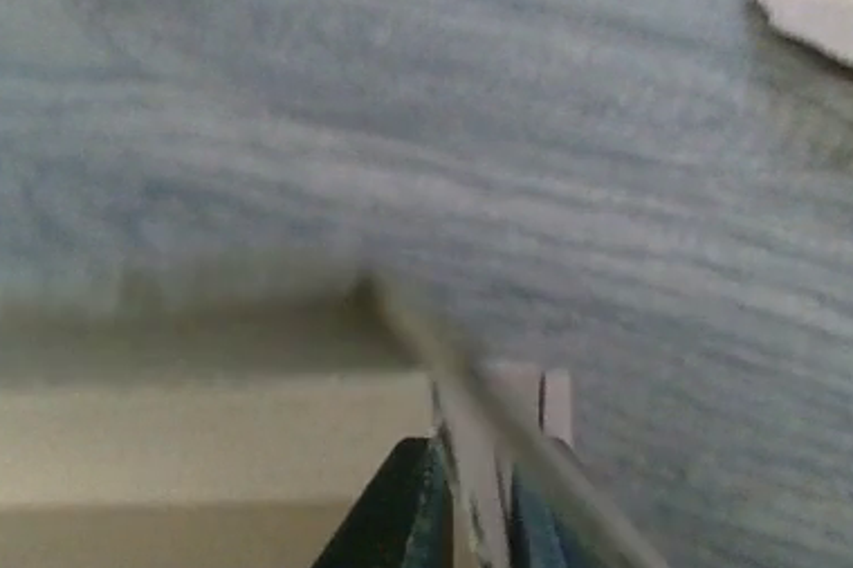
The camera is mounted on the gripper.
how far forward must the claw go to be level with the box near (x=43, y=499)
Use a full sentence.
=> The gripper's remaining advance to be level with the box near (x=43, y=499) is 8.1 centimetres.
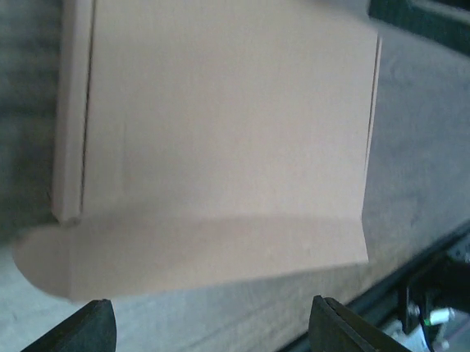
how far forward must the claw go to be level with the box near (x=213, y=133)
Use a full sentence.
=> The gripper's remaining advance to be level with the box near (x=213, y=133) is 7.8 centimetres.
